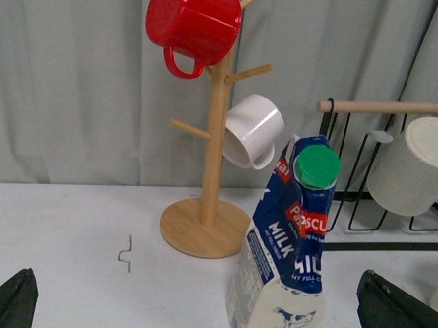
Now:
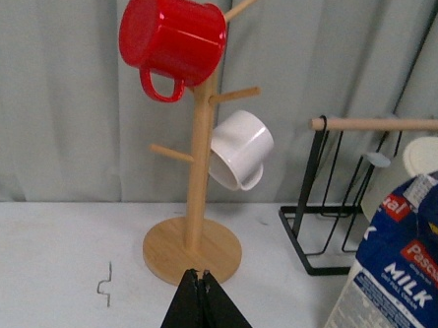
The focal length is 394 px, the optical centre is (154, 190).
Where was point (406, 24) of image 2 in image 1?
[409, 15]
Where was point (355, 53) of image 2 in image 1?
[361, 43]
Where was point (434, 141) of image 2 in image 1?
[435, 120]
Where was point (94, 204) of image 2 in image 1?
[114, 187]
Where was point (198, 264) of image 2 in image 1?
[213, 238]
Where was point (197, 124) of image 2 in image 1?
[214, 103]
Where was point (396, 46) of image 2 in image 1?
[399, 36]
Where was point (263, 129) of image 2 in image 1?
[275, 111]
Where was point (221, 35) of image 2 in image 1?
[237, 19]
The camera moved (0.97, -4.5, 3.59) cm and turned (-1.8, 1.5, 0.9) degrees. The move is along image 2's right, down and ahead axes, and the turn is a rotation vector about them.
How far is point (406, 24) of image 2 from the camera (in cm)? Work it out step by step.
Match in image 1: (409, 15)
Lens distortion: small
Without the rotation = (409, 15) rotated by (1.8, -1.5, -0.9) degrees = (395, -1)
Shift in y = -1 - 24 = -25 px
Pixels from centre = -1 - 190 = -191 px
Depth = (focal length · move down - pixels from centre · move ahead) / shift = (394 · (-4.5) - (-191) · 3.59) / (-25) = (-1773 - (-685.69)) / (-25) = -1087.31 / (-25) = 43.5 cm
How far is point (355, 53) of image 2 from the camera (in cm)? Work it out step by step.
Match in image 1: (361, 43)
Lens distortion: small
Without the rotation = (361, 43) rotated by (1.8, -1.5, -0.9) degrees = (348, 28)
Shift in y = 28 - 53 = -25 px
Pixels from centre = 28 - 190 = -162 px
Depth = (focal length · move down - pixels from centre · move ahead) / shift = (394 · (-4.5) - (-162) · 3.59) / (-25) = (-1773 - (-581.58)) / (-25) = -1191.42 / (-25) = 47.7 cm
